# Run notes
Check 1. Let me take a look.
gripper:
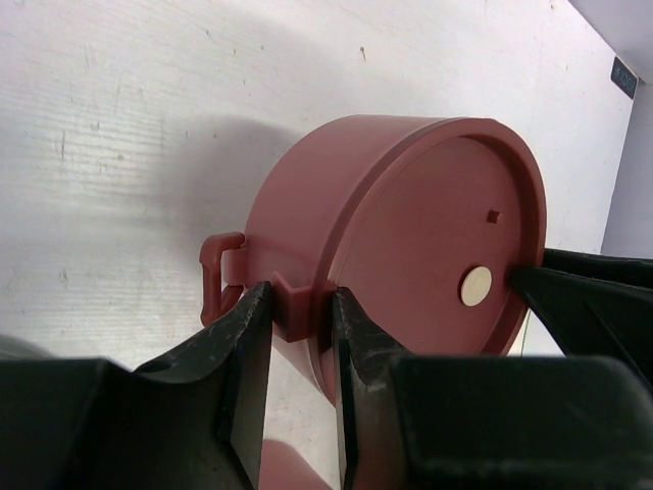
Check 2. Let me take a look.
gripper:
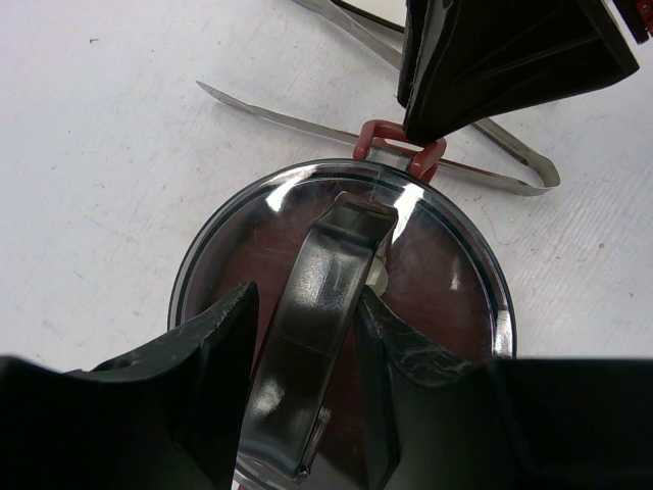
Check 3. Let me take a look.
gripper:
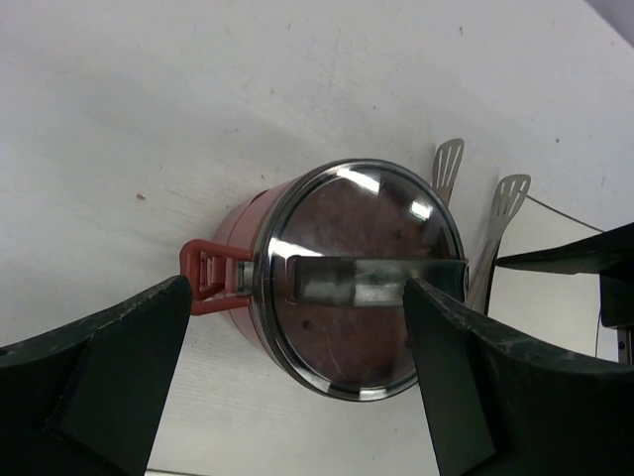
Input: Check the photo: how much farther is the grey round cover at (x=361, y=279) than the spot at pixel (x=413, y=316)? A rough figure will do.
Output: By about 0.05 m.
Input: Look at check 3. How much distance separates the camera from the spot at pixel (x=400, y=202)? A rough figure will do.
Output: Roughly 0.24 m.
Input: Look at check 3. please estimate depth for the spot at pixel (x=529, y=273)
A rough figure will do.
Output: It's 0.49 m away.
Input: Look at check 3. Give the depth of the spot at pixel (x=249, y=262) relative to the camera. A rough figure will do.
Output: 0.20 m from the camera.
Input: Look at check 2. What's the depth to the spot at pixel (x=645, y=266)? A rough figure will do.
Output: About 0.27 m.
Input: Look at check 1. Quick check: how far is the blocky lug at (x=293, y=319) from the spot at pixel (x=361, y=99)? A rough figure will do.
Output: Roughly 0.24 m in a straight line.
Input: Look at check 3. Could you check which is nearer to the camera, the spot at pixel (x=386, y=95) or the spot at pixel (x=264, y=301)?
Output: The spot at pixel (x=264, y=301), by the look of it.
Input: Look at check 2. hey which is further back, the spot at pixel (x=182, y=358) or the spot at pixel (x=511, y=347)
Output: The spot at pixel (x=511, y=347) is further.
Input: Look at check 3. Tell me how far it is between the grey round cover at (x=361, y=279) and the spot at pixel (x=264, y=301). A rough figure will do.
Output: Best guess: 0.05 m.
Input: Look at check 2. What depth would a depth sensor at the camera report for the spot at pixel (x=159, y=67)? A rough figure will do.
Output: Around 0.36 m.
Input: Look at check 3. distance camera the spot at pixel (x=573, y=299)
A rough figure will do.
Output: Somewhere near 0.52 m.
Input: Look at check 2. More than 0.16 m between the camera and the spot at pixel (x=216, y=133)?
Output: Yes
